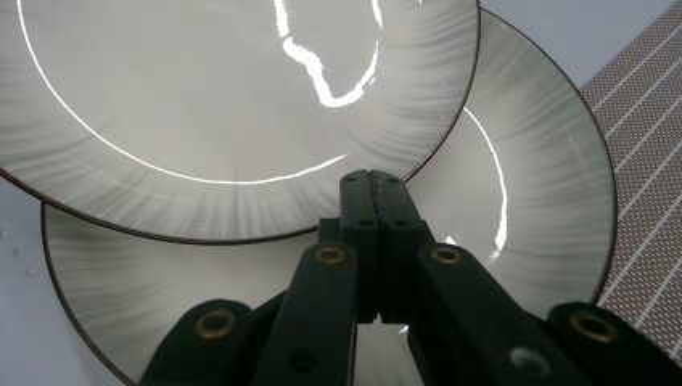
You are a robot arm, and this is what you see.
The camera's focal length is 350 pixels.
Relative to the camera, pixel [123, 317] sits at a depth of ninety-four millimetres.
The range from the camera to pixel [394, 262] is seventy-five millimetres.
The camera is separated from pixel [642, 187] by one hundred fifty-four millimetres.
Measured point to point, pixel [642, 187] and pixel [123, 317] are two hundred five millimetres apart.
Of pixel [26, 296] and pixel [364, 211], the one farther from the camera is pixel [26, 296].
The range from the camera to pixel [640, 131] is one hundred sixty-nine millimetres.
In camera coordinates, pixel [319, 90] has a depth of one hundred fifty-five millimetres.
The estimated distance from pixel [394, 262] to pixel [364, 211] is fourteen millimetres.
